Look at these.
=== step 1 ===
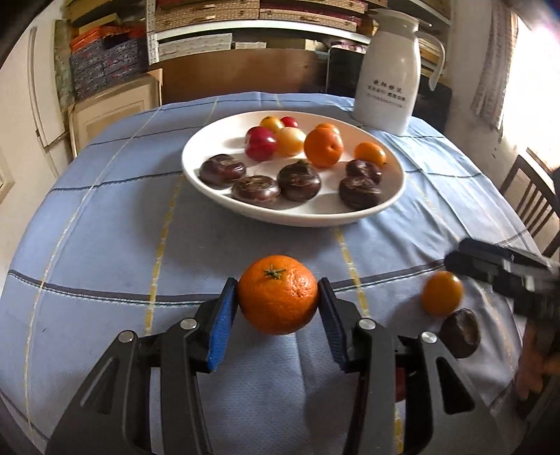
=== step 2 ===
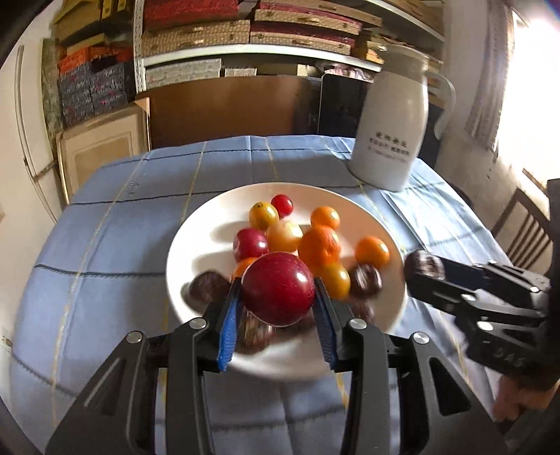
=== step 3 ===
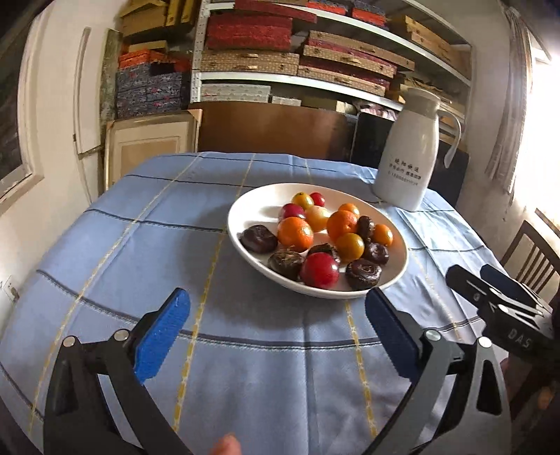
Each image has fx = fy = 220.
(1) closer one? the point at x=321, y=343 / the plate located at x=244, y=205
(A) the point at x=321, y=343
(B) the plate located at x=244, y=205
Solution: (A) the point at x=321, y=343
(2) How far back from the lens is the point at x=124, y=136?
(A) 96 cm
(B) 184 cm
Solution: (A) 96 cm
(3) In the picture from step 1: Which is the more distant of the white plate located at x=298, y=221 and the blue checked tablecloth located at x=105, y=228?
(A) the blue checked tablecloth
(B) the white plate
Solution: (A) the blue checked tablecloth
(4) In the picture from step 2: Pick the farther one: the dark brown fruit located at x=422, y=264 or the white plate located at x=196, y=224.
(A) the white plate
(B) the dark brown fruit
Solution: (A) the white plate
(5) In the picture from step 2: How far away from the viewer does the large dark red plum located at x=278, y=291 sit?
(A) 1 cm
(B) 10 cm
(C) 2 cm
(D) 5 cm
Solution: (B) 10 cm
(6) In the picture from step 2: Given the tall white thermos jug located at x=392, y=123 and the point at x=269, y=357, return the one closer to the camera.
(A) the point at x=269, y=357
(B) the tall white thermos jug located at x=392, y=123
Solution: (A) the point at x=269, y=357
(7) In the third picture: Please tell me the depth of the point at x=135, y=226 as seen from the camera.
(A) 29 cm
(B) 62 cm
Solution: (A) 29 cm
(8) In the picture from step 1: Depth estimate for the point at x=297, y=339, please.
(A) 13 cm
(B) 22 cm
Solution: (A) 13 cm
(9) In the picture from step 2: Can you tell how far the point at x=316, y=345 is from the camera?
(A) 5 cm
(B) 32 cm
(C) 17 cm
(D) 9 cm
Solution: (C) 17 cm
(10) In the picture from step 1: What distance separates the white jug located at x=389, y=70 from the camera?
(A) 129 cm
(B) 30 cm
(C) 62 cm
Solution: (B) 30 cm
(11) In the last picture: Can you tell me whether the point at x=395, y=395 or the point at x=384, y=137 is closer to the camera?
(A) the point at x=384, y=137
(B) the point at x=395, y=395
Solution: (B) the point at x=395, y=395
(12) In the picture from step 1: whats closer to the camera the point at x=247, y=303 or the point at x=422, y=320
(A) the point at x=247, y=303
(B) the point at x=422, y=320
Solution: (A) the point at x=247, y=303
